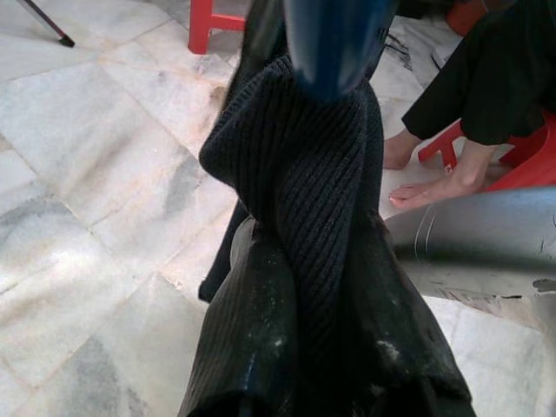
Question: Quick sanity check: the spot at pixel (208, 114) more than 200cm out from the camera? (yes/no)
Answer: no

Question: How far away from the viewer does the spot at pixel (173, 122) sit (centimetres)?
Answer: 97.6cm

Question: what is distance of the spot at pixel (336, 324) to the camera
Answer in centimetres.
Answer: 6.1cm

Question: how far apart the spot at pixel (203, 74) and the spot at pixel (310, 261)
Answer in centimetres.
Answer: 111.8cm

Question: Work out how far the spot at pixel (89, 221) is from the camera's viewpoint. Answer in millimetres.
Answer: 810mm

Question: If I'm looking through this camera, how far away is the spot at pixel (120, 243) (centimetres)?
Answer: 80.3cm

